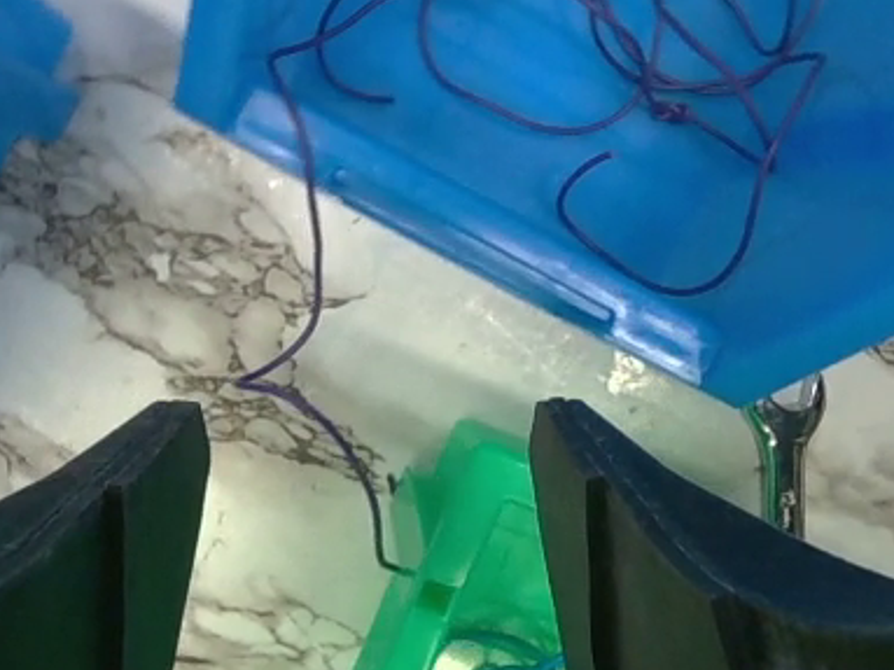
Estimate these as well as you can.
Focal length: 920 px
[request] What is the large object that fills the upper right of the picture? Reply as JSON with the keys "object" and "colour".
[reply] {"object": "bin", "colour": "blue"}
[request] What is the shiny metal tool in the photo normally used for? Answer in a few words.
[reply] Turning nuts and bolts
[request] Range to the green bin at x=423, y=664? Use meters. Reply in plain English.
[reply] In this image, the depth of the green bin at x=423, y=664 is roughly 0.196 metres.
[request] Lateral shift needed to align the end effector with the green bin at x=423, y=664? Use meters. Reply in plain English.
[reply] For the fingers to line up with the green bin at x=423, y=664, the hand should shift 0.010 metres to the right.
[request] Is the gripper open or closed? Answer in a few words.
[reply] It is open.
